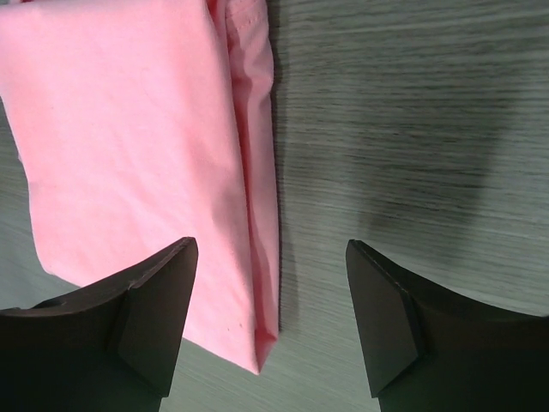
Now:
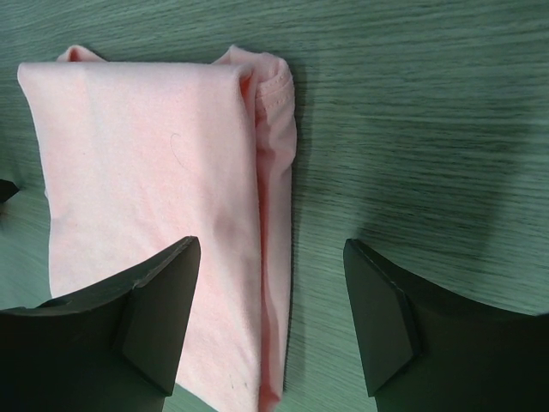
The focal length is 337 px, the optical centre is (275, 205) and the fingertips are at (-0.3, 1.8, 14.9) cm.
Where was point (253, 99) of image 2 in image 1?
[223, 19]
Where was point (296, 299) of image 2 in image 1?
[285, 238]
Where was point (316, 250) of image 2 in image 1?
[301, 184]
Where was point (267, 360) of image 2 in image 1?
[260, 302]
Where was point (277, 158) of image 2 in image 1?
[254, 86]
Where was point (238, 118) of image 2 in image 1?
[208, 41]
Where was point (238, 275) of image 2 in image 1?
[224, 215]
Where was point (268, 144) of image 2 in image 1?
[244, 71]
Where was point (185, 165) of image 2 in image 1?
[159, 103]
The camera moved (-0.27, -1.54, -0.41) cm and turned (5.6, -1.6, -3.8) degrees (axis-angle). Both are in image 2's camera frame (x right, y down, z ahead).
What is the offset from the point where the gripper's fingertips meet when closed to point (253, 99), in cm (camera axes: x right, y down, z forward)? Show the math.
Match in image 1: (223, 19)
Lens distortion: small
Corrected for the turn = (223, 19) rotated by (-5.6, 1.6, 3.8) degrees = (246, 58)
Disparity in y = 58 - 99 = -41 px
Pixels from centre = 58 - 205 = -147 px
Depth = (focal length × move down - pixels from centre × move ahead) / disparity = (337 × (-1.54) - (-147) × (-0.41)) / (-41) = (-518.98 - 60.27) / (-41) = -579.25 / (-41) = 14.1 cm
Right of the camera = (x - centre x) × depth / focal length = (253 - 275) × 14.1 / 337 = -0.9 cm
Down from the camera = (y - centre y) × depth / focal length = (99 - 205) × 14.1 / 337 = -4.4 cm
From the fingertips = (right, down, depth) - fingertips = (-0.9, -4.4, 14.1) - (-0.3, 1.8, 14.9) = (-0.6, -6.2, -0.8) cm
Between the fingers? no
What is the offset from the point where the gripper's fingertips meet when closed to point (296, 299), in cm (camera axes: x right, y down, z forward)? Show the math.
Match in image 1: (285, 238)
Lens distortion: small
Corrected for the turn = (285, 238) rotated by (-5.6, 1.6, 3.8) degrees = (291, 273)
Disparity in y = 273 - 299 = -26 px
Pixels from centre = 273 - 205 = 68 px
Depth = (focal length × move down - pixels from centre × move ahead) / disparity = (337 × (-1.54) - 68 × (-0.41)) / (-26) = (-518.98 - (-27.88)) / (-26) = -491.1 / (-26) = 18.9 cm
Right of the camera = (x - centre x) × depth / focal length = (296 - 275) × 18.9 / 337 = 1.2 cm
Down from the camera = (y - centre y) × depth / focal length = (299 - 205) × 18.9 / 337 = 5.3 cm
From the fingertips = (right, down, depth) - fingertips = (1.2, 5.3, 18.9) - (-0.3, 1.8, 14.9) = (1.5, 3.5, 4.0) cm
Between the fingers? no
